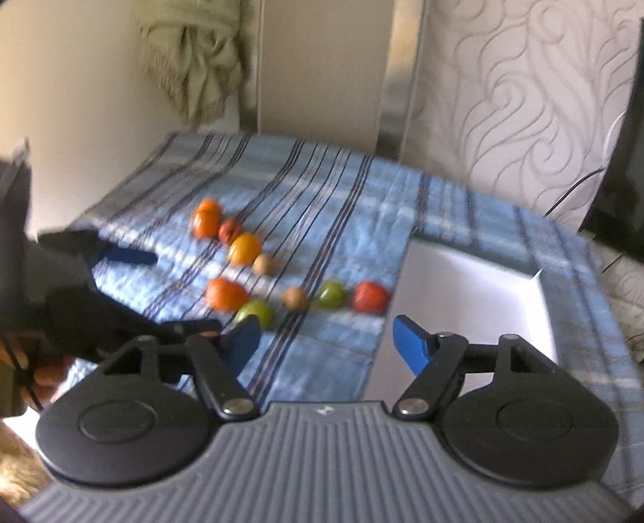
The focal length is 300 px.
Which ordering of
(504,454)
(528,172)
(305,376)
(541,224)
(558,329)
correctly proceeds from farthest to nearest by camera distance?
(528,172) > (541,224) > (558,329) > (305,376) > (504,454)

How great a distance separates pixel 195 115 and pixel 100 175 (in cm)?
25.7

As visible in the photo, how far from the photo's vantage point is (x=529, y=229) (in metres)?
0.430

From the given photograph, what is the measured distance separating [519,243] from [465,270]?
16.6cm

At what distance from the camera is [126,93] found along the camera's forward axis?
18.89 inches

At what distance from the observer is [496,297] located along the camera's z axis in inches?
11.78

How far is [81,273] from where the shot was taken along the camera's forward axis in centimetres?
14.8

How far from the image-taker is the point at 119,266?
0.289 m

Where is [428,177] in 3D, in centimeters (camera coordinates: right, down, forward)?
(18.0, -12.4, 50.0)

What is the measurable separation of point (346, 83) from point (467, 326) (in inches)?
19.91

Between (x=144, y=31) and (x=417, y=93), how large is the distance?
60.2 centimetres

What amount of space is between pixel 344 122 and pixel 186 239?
1.362 ft

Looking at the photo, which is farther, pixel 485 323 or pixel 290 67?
pixel 290 67

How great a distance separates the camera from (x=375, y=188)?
18.84 inches

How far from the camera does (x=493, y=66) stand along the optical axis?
1.481ft

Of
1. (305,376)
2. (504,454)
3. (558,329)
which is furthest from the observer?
(558,329)

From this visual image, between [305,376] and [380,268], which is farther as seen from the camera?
[380,268]

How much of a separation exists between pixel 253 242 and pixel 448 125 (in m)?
0.496

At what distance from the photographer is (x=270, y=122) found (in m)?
0.650

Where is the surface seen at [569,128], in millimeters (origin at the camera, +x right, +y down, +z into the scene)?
(528, -257, 448)

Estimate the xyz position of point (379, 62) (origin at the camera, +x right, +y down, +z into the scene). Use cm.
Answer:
(10.3, -35.8, 49.5)

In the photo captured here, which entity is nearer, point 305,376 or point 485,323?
point 305,376

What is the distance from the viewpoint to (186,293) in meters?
0.274
